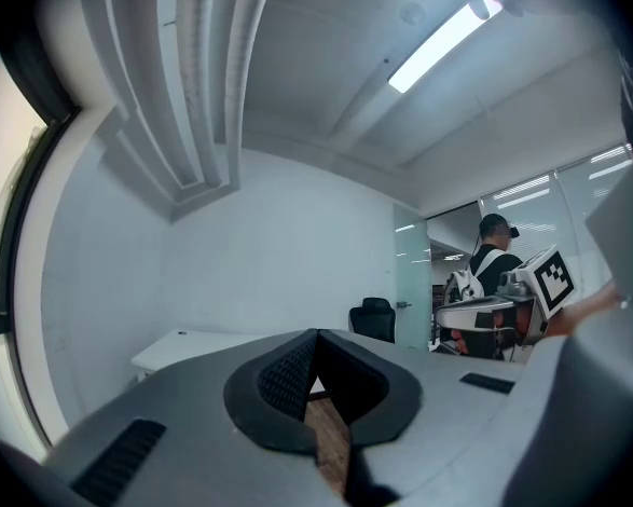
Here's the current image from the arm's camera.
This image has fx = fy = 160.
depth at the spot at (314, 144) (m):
1.90
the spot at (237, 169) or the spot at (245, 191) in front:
spot at (237, 169)
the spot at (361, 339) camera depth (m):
0.09
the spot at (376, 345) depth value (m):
0.08
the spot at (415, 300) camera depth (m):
1.97
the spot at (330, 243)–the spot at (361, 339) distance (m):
1.56
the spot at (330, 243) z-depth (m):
1.64
